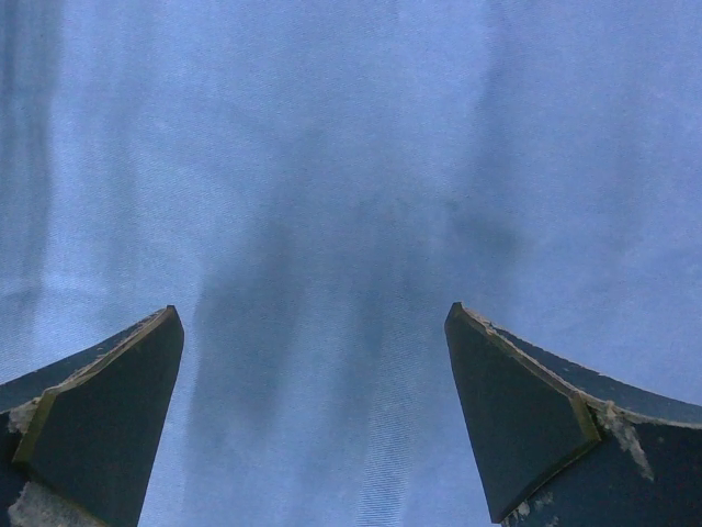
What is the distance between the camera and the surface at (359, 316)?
about 17 centimeters
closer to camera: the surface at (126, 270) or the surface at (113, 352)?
the surface at (113, 352)
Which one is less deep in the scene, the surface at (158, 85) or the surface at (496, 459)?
the surface at (496, 459)
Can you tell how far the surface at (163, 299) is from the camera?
about 16 centimeters
